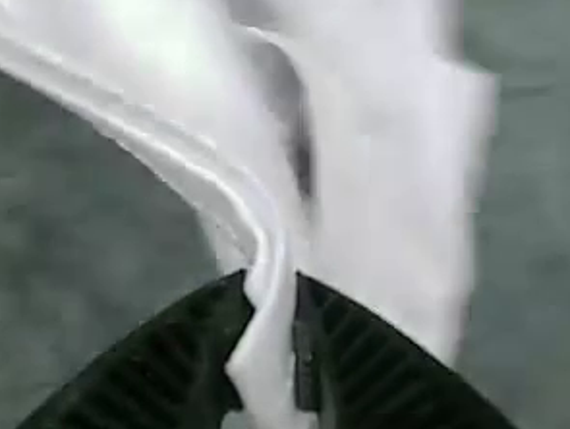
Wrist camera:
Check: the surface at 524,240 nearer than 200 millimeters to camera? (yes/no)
No.

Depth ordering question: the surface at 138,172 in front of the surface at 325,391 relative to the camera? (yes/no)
No.

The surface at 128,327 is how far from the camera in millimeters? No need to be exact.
Approximately 275 millimeters.

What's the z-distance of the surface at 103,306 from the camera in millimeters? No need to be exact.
Approximately 271 millimeters.

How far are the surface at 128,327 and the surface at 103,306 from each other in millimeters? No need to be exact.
Approximately 10 millimeters.

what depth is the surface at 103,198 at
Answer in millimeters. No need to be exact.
Approximately 263 millimeters.

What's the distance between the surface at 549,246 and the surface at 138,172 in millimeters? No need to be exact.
Approximately 142 millimeters.

